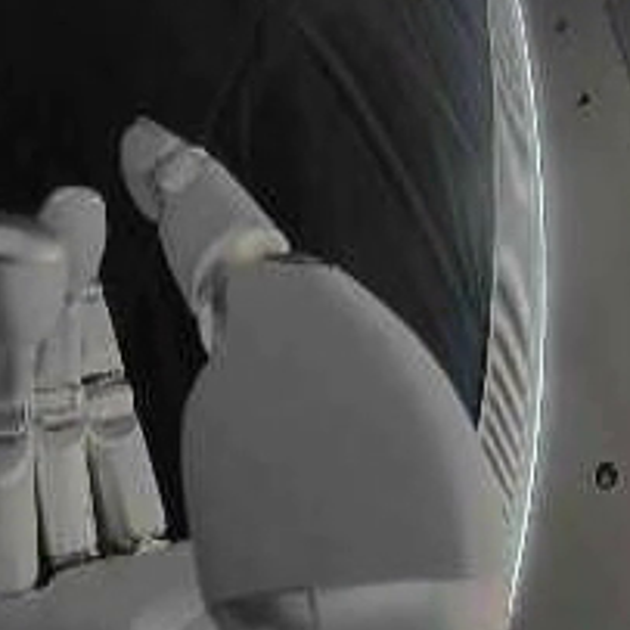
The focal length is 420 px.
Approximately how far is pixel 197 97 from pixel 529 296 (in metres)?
1.65

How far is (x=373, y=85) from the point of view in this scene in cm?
117.6

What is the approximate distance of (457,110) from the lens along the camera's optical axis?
1.69 metres

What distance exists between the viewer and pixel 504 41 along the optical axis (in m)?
2.26

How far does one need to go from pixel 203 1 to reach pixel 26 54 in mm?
379

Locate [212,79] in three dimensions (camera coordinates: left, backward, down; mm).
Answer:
(175, -729, -357)

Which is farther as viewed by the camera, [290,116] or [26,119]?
[290,116]

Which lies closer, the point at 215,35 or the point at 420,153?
the point at 215,35

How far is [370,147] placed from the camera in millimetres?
1137

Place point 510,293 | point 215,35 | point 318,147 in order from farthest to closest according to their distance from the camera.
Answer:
point 510,293 > point 318,147 > point 215,35

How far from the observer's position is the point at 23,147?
45.7 centimetres

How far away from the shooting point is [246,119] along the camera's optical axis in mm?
792

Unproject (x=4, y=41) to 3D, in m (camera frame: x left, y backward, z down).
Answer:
(0.413, -0.428, -0.322)

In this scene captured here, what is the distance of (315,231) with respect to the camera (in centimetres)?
93.7

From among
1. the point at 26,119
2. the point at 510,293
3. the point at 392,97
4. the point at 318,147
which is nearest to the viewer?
the point at 26,119

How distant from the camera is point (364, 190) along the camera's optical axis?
110.1 cm

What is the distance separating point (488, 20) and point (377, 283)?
2.07 meters

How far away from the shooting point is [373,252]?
3.683 ft

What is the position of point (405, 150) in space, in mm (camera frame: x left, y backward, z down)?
(-293, -1290, -397)

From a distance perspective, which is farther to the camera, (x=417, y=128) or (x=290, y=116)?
(x=417, y=128)

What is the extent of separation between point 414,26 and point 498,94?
3.227 feet

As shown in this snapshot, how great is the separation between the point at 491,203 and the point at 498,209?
0.07m

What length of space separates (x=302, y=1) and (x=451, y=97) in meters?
0.91
